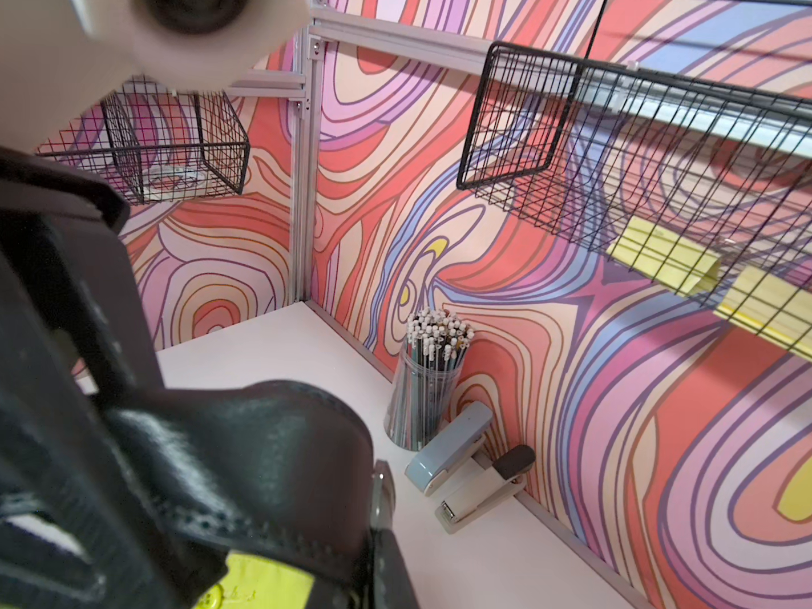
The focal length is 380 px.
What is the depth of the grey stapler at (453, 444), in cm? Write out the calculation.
Physical size ≈ 15.1 cm
Opposite edges: (414, 483), (490, 409)
Apparent size = √((490 - 414)² + (483 - 409)²) = 106 px
Depth = focal length × physical size / apparent size = 380 × 15.1 / 106 = 54.1 cm
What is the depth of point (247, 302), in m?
0.786
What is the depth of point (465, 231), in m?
0.530
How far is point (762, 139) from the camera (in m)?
0.274
